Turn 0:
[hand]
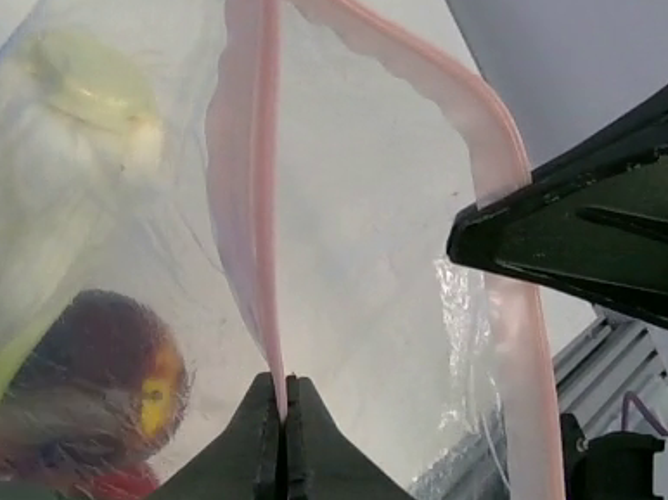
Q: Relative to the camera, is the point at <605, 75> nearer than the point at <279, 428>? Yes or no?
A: no
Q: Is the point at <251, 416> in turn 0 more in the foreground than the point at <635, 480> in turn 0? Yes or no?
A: yes
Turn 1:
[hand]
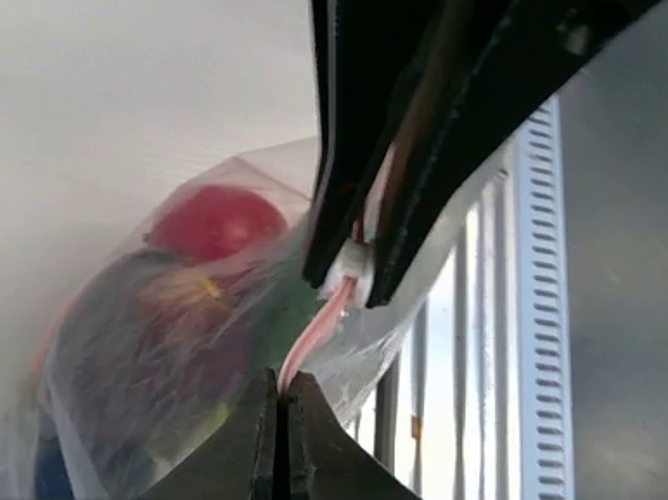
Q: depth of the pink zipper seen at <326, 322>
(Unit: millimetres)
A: 146
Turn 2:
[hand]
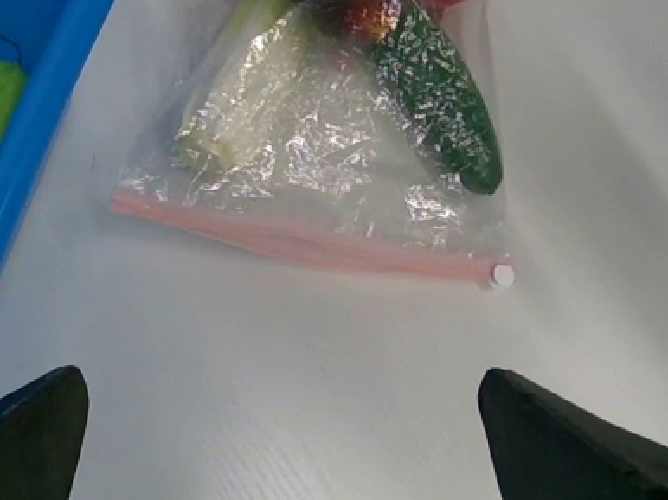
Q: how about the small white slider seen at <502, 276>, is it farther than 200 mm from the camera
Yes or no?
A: yes
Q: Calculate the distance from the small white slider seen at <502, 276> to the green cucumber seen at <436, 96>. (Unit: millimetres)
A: 124
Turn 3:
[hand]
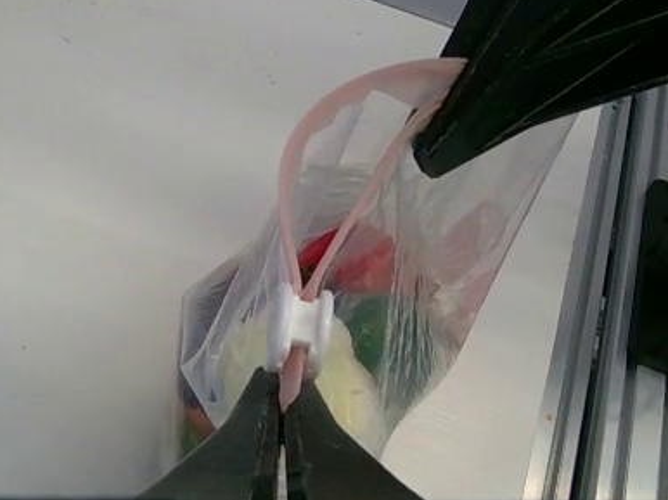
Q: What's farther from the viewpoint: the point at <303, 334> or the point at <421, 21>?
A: point at <421, 21>
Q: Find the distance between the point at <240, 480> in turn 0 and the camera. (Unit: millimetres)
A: 84
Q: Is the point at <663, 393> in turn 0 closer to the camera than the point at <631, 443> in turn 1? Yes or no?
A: no
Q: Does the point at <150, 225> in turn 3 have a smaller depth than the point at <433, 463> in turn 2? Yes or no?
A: no
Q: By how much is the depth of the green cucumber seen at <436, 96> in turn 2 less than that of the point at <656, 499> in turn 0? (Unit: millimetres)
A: 81
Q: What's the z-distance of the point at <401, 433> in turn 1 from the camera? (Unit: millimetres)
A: 426
